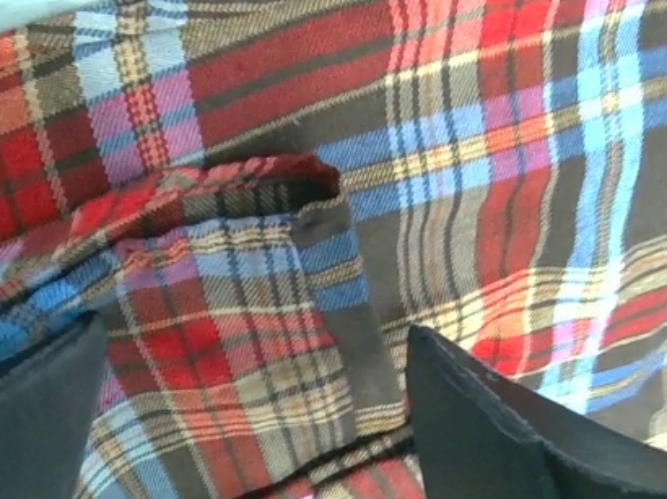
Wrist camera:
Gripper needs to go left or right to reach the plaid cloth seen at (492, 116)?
right
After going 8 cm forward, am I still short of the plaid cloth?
nope
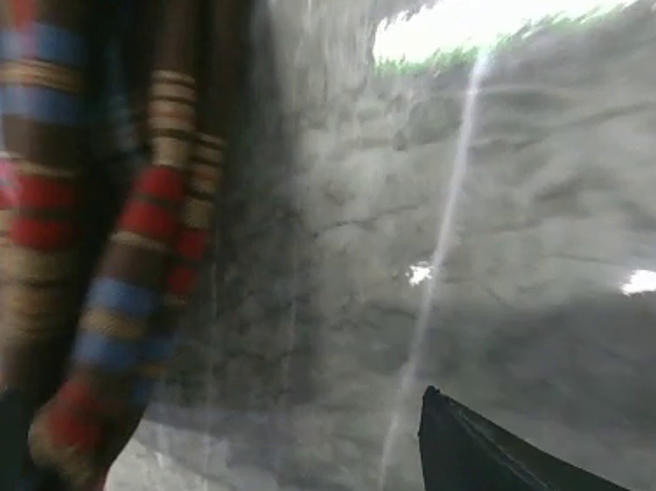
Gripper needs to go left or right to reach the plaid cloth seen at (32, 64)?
left
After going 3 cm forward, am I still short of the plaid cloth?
yep
